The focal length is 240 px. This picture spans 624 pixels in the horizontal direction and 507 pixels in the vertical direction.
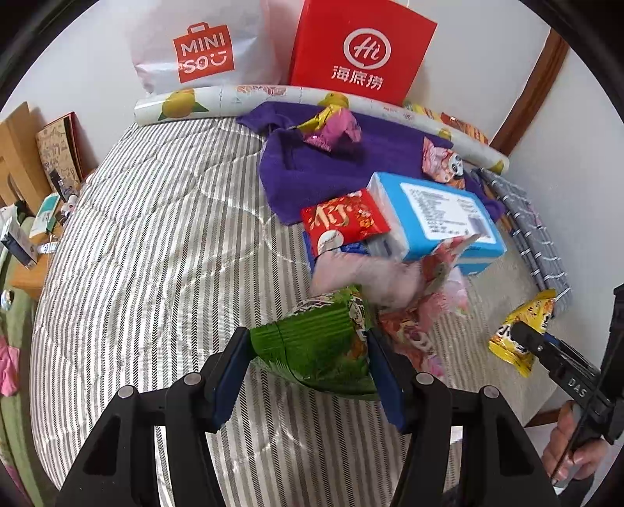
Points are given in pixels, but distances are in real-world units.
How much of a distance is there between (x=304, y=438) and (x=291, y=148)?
12.12 inches

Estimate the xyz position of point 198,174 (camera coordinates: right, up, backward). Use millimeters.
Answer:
(-125, 110, -239)

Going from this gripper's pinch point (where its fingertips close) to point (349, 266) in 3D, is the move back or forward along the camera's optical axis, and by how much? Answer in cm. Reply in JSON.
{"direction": "forward", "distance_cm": 2.1}

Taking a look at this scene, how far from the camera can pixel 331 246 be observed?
0.606ft

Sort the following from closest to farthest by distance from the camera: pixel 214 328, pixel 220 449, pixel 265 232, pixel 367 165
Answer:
pixel 220 449 < pixel 214 328 < pixel 265 232 < pixel 367 165

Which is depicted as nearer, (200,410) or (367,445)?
(200,410)

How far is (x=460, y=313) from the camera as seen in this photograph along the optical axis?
0.189 metres

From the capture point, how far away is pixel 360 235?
18.5 centimetres

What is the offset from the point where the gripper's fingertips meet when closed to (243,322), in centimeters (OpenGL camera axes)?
(-4.6, -0.3, -3.6)

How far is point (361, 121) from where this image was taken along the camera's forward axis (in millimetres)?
341

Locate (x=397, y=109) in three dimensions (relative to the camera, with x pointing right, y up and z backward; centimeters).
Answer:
(16.3, 29.2, -34.1)

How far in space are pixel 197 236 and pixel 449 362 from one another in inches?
10.13

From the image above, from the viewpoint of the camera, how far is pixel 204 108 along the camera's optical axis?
27.9cm

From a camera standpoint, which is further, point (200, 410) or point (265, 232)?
point (265, 232)

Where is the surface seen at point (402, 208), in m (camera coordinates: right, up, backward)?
(0.077, 0.051, -0.181)

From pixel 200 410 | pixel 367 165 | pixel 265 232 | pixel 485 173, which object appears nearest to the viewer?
pixel 200 410

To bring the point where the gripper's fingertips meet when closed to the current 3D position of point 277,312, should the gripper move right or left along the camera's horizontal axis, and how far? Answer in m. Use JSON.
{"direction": "left", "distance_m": 0.022}

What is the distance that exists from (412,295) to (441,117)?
626 mm

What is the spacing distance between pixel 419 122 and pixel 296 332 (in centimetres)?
45.8

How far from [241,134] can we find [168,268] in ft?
0.749

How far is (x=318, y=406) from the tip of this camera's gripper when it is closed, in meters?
0.062

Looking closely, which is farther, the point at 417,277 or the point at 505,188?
the point at 505,188

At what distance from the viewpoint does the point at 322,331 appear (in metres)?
0.097

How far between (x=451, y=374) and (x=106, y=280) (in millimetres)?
320

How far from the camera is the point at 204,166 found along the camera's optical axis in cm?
24.7

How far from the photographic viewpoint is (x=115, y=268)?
0.531ft

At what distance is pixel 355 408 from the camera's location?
0.493 ft
